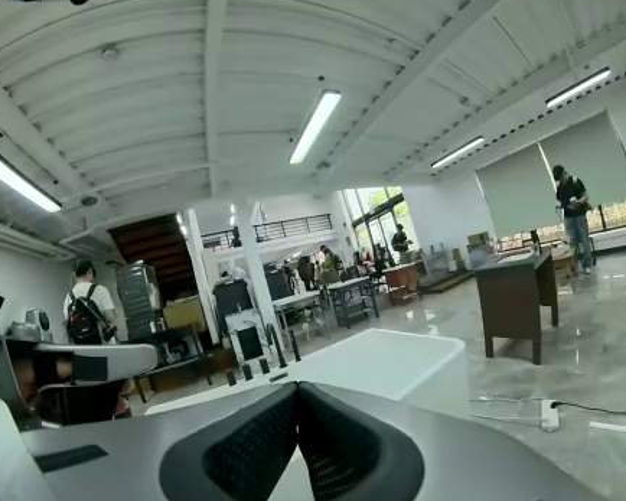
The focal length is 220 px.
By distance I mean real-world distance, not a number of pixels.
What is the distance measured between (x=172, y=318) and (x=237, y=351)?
1173 mm

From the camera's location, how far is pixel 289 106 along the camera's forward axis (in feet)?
7.474

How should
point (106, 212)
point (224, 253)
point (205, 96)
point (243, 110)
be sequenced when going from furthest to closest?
1. point (224, 253)
2. point (106, 212)
3. point (243, 110)
4. point (205, 96)

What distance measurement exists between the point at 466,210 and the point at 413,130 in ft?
7.918

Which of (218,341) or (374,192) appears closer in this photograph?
(218,341)

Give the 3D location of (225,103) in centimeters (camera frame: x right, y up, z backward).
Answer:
(-86.3, 152.7, -195.5)

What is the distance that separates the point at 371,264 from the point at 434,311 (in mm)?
2066

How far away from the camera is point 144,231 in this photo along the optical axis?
10.968 feet

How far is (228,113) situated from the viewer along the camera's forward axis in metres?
2.102

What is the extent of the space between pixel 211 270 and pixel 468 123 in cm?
550.8

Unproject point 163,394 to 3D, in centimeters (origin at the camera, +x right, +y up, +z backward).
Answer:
(-200.0, -187.9, -215.3)

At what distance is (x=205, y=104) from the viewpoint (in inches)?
65.73

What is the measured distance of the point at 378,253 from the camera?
16.812ft

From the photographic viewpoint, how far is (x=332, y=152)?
136.65 inches

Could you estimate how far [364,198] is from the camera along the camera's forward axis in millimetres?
5421

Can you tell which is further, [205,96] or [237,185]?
[237,185]

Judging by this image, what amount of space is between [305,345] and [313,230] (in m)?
3.083

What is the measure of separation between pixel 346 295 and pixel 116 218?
13.771ft

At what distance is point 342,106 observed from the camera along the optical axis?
2480 millimetres

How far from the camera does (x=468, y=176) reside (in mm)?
4372

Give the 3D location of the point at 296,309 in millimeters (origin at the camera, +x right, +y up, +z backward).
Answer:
(-291, -1040, -3732)

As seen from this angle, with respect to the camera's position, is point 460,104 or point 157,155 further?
point 460,104

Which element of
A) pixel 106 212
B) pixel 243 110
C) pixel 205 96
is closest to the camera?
pixel 205 96
